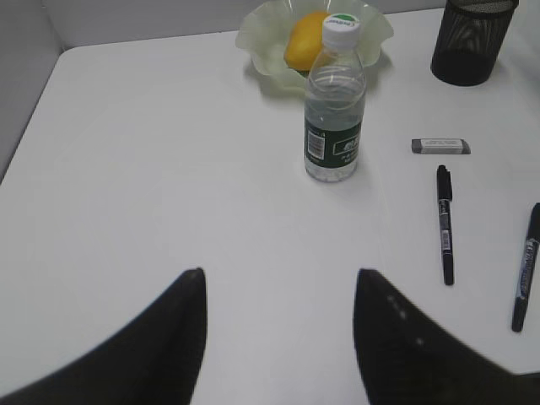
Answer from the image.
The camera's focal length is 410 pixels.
| hand move to the bottle near (336, 79) | 5.3 centimetres right, then 3.4 centimetres up, then 27.6 centimetres forward |
